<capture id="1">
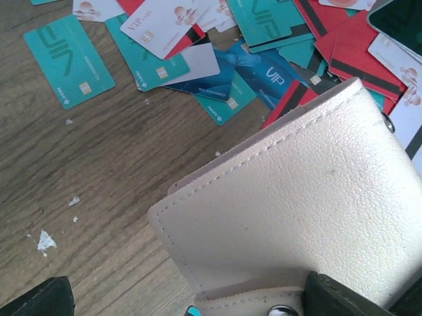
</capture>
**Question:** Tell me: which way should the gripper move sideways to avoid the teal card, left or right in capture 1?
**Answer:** Right

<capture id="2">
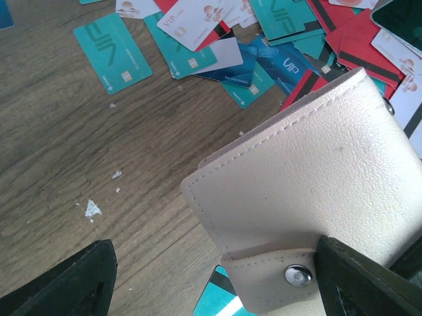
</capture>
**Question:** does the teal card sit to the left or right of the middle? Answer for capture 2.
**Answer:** Left

